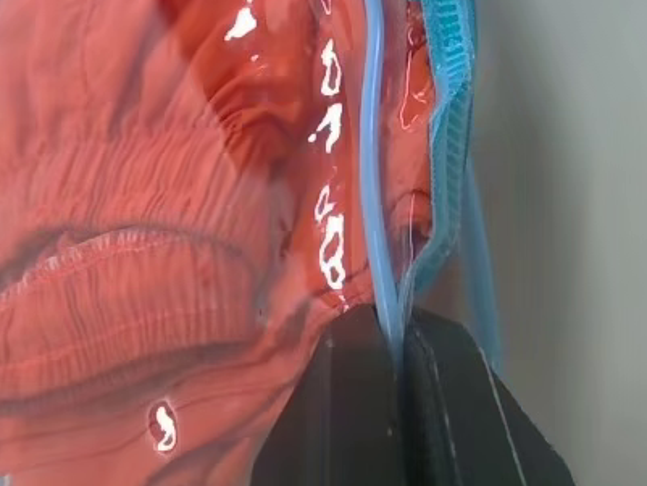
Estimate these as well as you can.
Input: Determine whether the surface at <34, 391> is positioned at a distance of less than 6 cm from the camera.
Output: nope
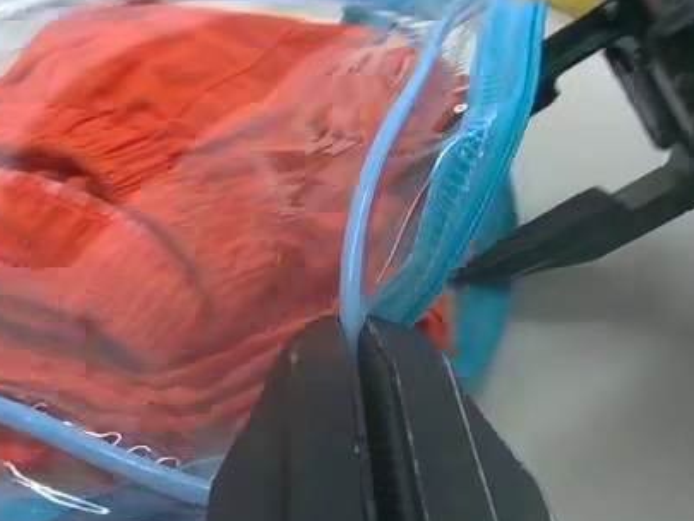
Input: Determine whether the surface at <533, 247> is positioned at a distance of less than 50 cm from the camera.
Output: yep
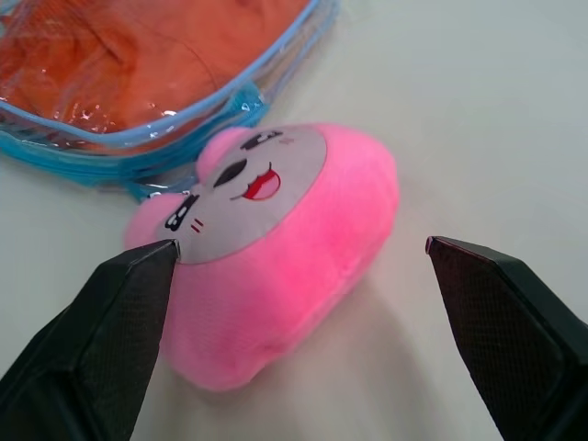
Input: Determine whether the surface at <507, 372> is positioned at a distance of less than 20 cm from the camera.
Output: yep
